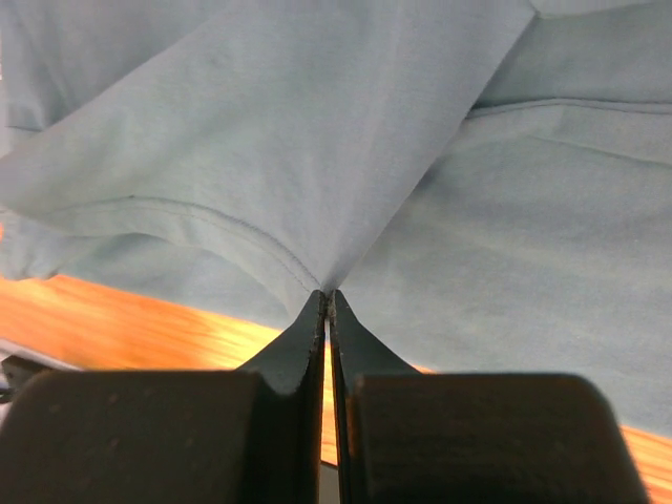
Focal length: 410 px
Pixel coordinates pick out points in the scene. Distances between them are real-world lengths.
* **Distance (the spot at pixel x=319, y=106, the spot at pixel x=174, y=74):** 0.058 metres
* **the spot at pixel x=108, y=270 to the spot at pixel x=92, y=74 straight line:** 0.114 metres
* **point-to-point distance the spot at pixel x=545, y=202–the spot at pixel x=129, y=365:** 0.288 metres
